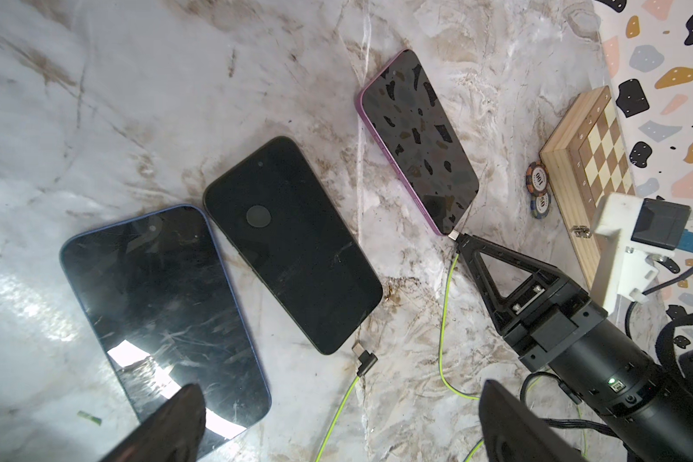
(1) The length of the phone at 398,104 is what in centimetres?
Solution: Around 14.3 cm.
